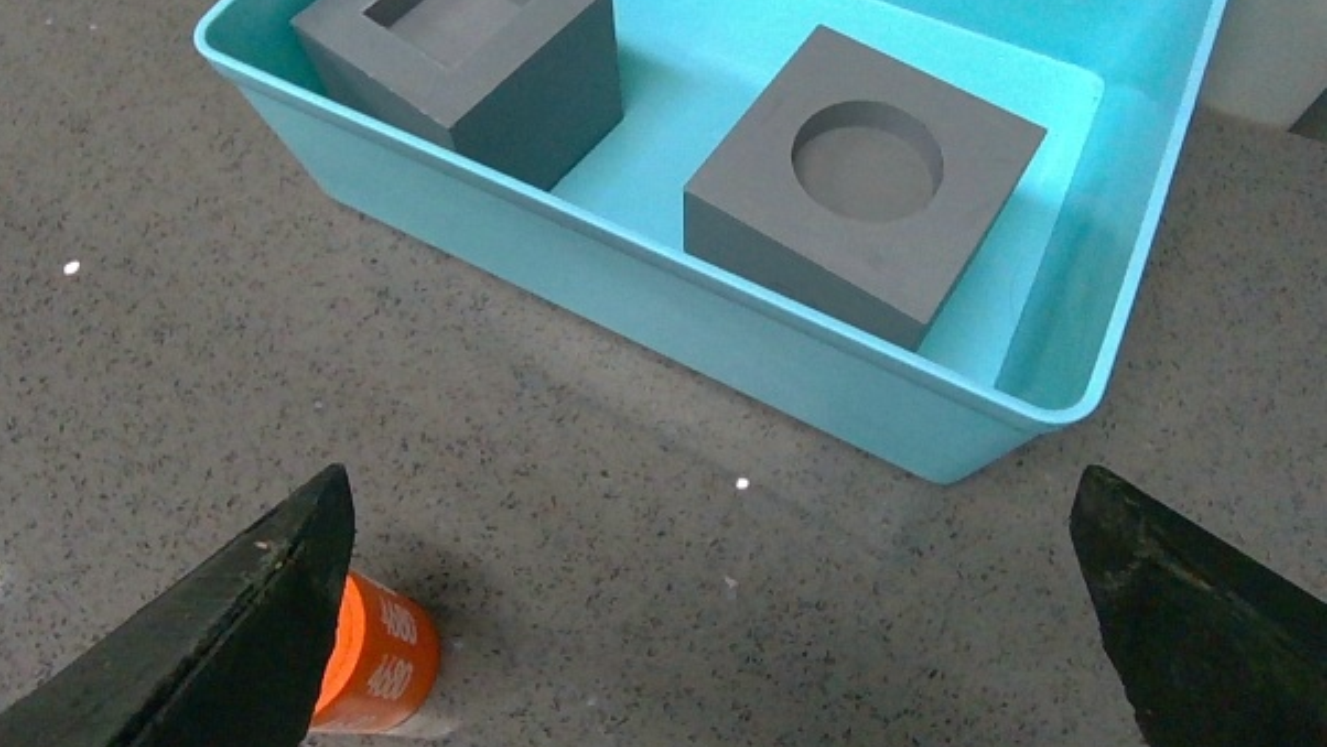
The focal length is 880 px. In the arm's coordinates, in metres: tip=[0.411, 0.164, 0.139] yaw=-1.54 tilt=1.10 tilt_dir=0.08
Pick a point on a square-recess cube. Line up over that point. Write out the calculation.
Square-recess cube: pixel (468, 38)
Spot straight below the gripper: (696, 728)
Gap right in the picture: about -0.084 m
Gap up in the picture: about 0.239 m
Picture right, in the arm's axes = (cos(yaw), sin(yaw)) = (cos(-1.54), sin(-1.54)) = (0.031, -1.000)
Picture up, in the arm's axes = (-sin(yaw), cos(yaw)) = (1.000, 0.031)
Move = gap right * picture right + gap up * picture up = -0.084 * (0.031, -1.000) + 0.239 * (1.000, 0.031) = (0.236, 0.091) m
Goal = tip + move = (0.411, 0.164) + (0.236, 0.091) = (0.647, 0.255) m
Length of the move = sqrt(0.236^2 + 0.091^2) = 0.253 m
Lined up before the move (within 0.02 m)? 0.253 >= 0.02, so no
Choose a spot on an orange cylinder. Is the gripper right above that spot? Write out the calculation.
Orange cylinder: pixel (380, 677)
Spot straight below the gripper: (696, 728)
Gap right in the picture: about -0.090 m
Gap up in the picture: about 0.007 m
Picture right, in the arm's axes = (cos(yaw), sin(yaw)) = (cos(-1.54), sin(-1.54)) = (0.031, -1.000)
Picture up, in the arm's axes = (-sin(yaw), cos(yaw)) = (1.000, 0.031)
Move = gap right * picture right + gap up * picture up = -0.090 * (0.031, -1.000) + 0.007 * (1.000, 0.031) = (0.004, 0.090) m
Goal = tip + move = (0.411, 0.164) + (0.004, 0.090) = (0.415, 0.254) m
Length of the move = sqrt(0.004^2 + 0.090^2) = 0.090 m
Lined up (within 0.02 m)? 0.090 >= 0.02, so no
